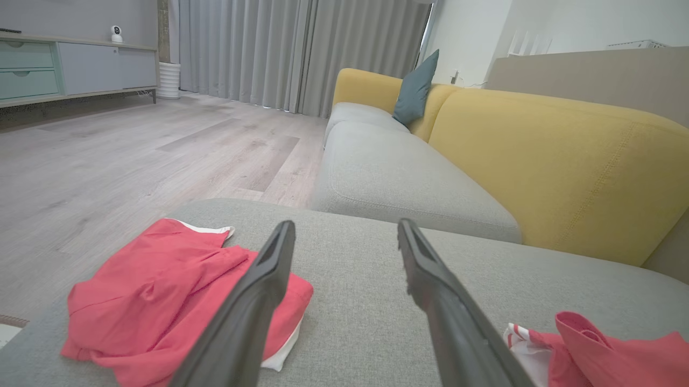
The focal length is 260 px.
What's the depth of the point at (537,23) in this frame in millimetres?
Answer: 1518
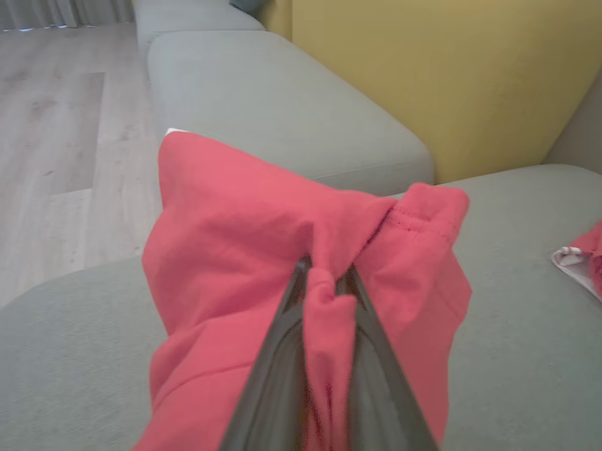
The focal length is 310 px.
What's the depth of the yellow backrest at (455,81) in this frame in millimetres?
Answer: 649
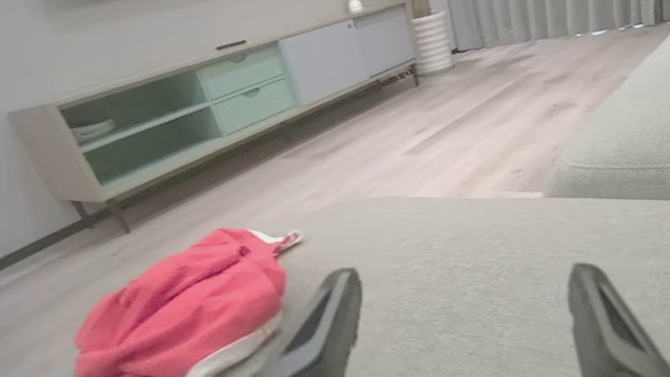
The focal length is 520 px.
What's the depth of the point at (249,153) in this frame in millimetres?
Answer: 2815
